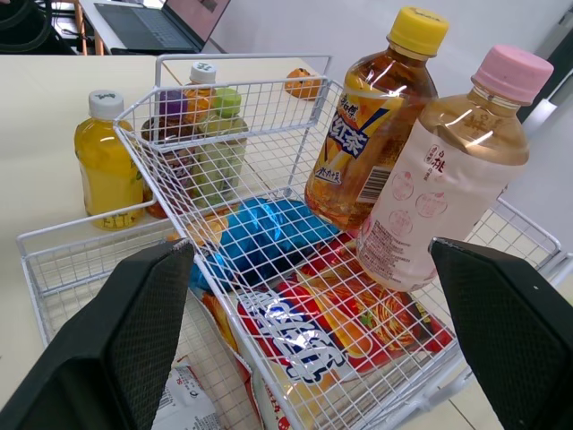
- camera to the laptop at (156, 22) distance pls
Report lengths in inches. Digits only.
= 40.5
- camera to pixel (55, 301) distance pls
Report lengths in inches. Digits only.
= 13.3
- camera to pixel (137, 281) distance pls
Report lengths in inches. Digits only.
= 2.7
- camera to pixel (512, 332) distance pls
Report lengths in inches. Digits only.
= 2.7
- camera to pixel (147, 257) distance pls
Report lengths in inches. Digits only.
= 3.1
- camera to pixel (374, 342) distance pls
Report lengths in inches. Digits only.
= 11.5
